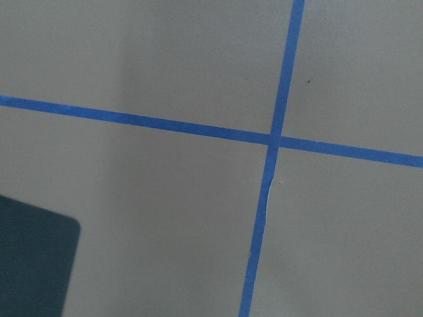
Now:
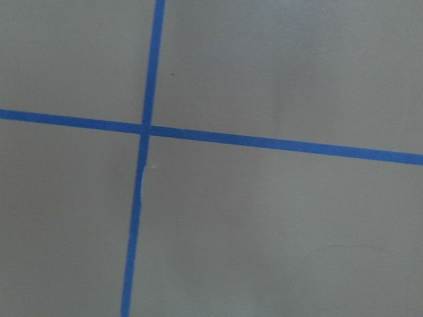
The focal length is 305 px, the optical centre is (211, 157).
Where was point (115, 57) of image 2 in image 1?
[245, 62]
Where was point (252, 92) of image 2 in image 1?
[397, 102]
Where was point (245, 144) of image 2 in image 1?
[385, 158]
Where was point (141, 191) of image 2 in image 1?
[266, 206]
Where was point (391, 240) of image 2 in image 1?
out of view
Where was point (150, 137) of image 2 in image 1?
[279, 148]
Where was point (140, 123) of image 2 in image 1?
[269, 133]
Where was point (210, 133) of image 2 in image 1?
[347, 145]
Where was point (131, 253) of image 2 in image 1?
[251, 273]
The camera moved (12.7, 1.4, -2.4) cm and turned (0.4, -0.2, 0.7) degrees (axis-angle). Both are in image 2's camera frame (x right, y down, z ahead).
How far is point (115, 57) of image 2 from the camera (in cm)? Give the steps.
Same point in image 1: (245, 62)
Lens distortion: small
Corrected for the turn = (245, 62) rotated by (-0.4, 0.2, -0.7) degrees = (245, 64)
Disparity in x = 245 - 115 = 130 px
Pixels from centre = 245 - 211 = 34 px
Depth = (focal length * move right - pixels from centre * move ahead) / disparity = (305 * 12.7 - 34 * (-2.4)) / 130 = (3873.5 - (-81.6)) / 130 = 3955.1 / 130 = 30.4 cm
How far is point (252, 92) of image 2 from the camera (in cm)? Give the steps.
Same point in image 1: (397, 102)
Lens distortion: small
Corrected for the turn = (397, 102) rotated by (-0.4, 0.2, -0.7) degrees = (398, 102)
Disparity in x = 398 - 252 = 146 px
Pixels from centre = 398 - 211 = 187 px
Depth = (focal length * move right - pixels from centre * move ahead) / disparity = (305 * 12.7 - 187 * (-2.4)) / 146 = (3873.5 - (-448.8)) / 146 = 4322.3 / 146 = 29.6 cm
